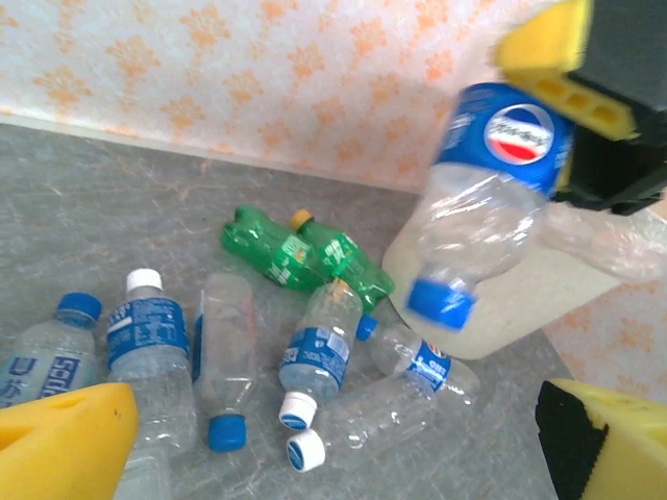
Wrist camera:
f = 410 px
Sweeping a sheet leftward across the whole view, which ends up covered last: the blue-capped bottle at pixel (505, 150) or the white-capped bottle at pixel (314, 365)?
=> the white-capped bottle
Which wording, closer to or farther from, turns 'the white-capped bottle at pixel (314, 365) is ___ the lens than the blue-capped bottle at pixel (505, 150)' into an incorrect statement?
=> closer to
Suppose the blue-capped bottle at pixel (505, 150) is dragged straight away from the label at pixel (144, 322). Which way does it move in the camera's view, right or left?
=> right
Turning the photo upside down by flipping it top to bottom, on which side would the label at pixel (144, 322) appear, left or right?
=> left
